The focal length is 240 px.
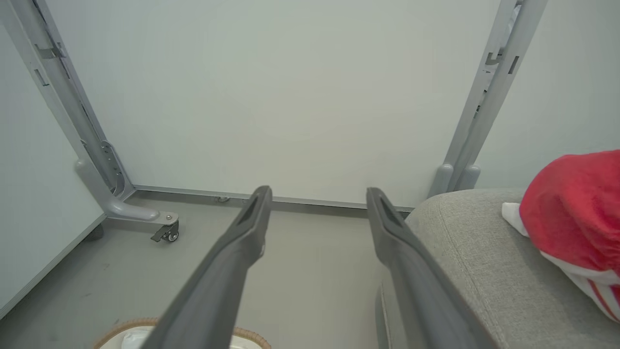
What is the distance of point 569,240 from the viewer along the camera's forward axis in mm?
191

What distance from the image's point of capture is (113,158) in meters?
0.709

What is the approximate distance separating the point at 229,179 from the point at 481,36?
2.299ft

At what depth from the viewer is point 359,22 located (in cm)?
46.1

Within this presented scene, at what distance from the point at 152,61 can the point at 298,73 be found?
13.60 inches

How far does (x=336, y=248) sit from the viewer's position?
2.218 feet

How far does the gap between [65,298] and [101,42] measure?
2.028ft

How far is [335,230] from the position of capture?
0.729m

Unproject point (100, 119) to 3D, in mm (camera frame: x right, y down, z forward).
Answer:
(-586, -156, 647)

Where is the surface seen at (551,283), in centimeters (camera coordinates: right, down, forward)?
(23.3, 10.5, 21.6)

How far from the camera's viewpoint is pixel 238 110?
0.592 meters

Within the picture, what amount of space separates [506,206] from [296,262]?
488 mm

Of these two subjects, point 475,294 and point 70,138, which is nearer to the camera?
point 475,294

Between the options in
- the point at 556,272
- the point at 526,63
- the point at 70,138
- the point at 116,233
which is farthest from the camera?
the point at 116,233

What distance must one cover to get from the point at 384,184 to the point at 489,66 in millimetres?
355

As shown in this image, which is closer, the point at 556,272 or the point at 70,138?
the point at 556,272

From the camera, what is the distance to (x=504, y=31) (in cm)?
44.3

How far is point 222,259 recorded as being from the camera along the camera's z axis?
0.073 m

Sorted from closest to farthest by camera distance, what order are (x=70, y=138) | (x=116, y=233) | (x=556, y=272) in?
(x=556, y=272)
(x=70, y=138)
(x=116, y=233)

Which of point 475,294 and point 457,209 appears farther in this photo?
point 457,209

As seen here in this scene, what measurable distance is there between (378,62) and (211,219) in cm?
65.7

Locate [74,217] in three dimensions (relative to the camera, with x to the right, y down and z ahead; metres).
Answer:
(-0.593, 0.107, 0.576)

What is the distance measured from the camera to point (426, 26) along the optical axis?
1.485ft
